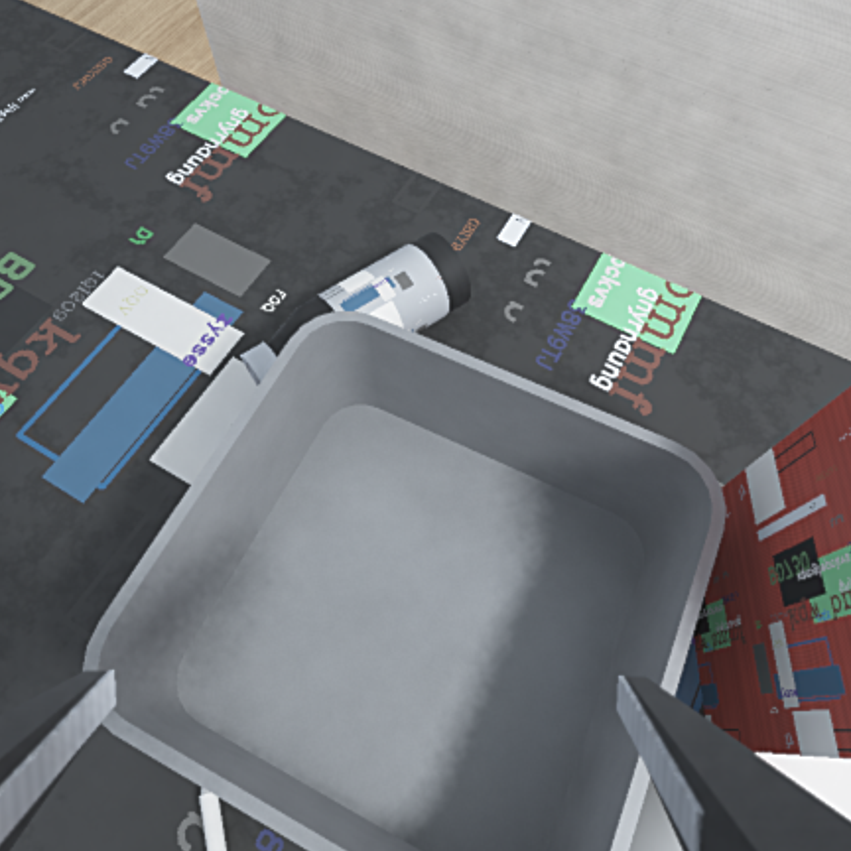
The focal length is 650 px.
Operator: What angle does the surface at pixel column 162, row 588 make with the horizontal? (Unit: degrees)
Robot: 90
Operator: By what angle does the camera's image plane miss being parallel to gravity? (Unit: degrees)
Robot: 65
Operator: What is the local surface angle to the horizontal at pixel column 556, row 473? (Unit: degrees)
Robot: 90
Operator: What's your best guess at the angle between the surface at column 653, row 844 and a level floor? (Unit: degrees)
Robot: 0
